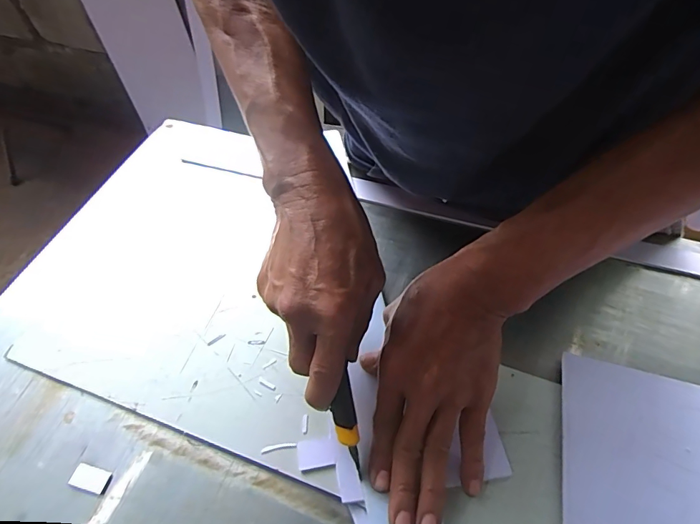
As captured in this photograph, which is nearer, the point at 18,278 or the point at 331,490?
the point at 331,490

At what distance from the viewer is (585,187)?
0.255 m

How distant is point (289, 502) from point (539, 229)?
0.254 meters

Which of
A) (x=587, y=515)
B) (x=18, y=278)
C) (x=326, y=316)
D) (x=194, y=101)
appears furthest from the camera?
(x=194, y=101)

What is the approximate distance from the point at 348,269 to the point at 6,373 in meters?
0.316

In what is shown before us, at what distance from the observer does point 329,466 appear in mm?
320

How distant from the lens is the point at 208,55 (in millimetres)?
1176

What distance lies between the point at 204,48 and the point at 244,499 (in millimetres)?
1182

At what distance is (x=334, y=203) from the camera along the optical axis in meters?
0.280

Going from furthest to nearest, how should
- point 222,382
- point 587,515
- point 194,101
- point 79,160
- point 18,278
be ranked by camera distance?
1. point 79,160
2. point 194,101
3. point 18,278
4. point 222,382
5. point 587,515

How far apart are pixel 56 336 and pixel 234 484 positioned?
0.207m

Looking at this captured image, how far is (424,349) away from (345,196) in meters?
0.115

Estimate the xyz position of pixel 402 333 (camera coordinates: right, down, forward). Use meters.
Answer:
(0.036, 0.050, 0.305)

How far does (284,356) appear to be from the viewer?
1.222 feet

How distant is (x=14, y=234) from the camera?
146.6 centimetres

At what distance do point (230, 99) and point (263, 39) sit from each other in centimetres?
101.4

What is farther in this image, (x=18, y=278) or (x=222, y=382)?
(x=18, y=278)

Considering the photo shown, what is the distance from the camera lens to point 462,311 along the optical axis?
11.60 inches

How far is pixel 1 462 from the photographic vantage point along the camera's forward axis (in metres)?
0.328

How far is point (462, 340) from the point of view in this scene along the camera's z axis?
294mm

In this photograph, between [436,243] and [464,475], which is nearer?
[464,475]

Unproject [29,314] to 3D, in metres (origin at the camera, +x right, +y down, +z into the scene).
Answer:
(-0.290, 0.048, 0.397)

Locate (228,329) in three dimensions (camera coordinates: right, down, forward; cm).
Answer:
(-10.7, 6.0, 38.8)
